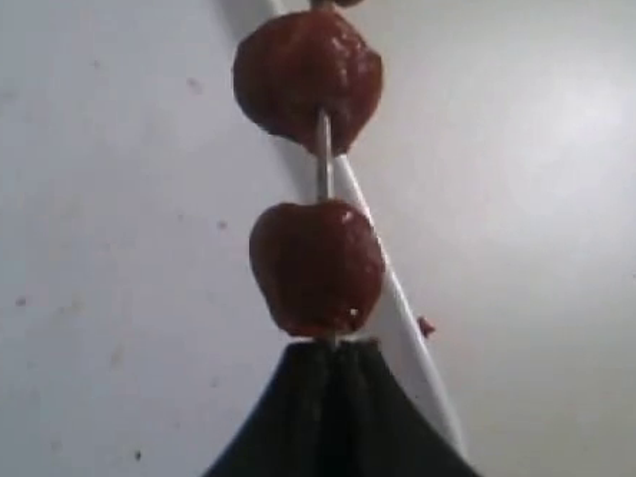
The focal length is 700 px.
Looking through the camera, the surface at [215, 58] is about 24 cm away.
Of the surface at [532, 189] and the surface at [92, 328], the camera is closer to the surface at [92, 328].
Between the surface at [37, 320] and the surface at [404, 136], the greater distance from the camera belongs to the surface at [404, 136].
